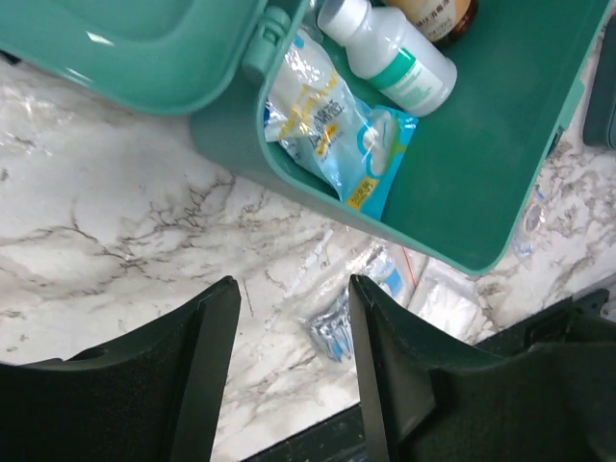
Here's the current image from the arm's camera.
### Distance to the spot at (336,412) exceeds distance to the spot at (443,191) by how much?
About 9.8 cm

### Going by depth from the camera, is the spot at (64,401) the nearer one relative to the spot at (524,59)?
Yes

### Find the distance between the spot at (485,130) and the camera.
About 23.4 cm

